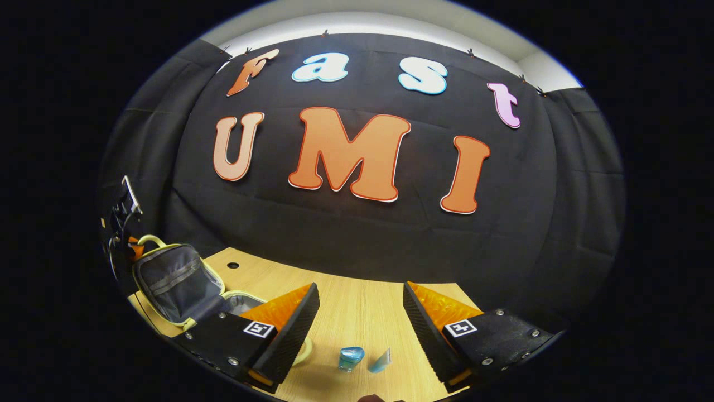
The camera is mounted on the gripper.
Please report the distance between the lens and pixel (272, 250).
about 0.657 m
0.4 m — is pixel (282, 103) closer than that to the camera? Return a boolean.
false
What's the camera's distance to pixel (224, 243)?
about 0.672 m
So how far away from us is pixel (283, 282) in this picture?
about 0.561 m
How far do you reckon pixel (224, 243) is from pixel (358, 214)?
about 0.678 m
